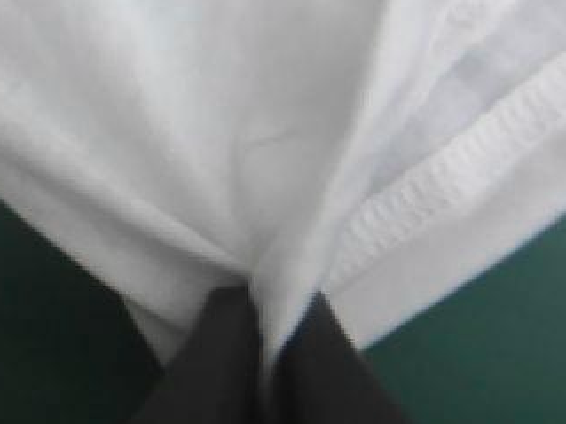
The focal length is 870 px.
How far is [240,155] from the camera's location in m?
0.130

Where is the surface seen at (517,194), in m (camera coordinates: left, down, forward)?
(-0.035, -0.003, 0.133)

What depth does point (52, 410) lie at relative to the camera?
0.144 metres

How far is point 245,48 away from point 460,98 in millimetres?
33

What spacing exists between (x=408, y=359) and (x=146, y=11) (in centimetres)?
7.0

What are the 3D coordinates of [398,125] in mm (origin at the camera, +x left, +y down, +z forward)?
(-17, -13, 128)

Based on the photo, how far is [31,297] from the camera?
139 mm

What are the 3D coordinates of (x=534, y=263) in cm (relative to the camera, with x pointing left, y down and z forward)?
(-4.0, 0.8, 14.3)

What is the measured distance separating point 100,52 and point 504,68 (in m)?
0.060

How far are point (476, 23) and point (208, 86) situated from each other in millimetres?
40

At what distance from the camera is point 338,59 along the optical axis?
0.127 metres

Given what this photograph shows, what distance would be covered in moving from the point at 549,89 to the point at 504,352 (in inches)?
1.75

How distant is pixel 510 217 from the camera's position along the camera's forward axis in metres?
0.133

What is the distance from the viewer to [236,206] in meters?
0.129

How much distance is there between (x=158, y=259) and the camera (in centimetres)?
13.1

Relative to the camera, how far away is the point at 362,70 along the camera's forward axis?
4.97 inches

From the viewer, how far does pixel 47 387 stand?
0.143 m
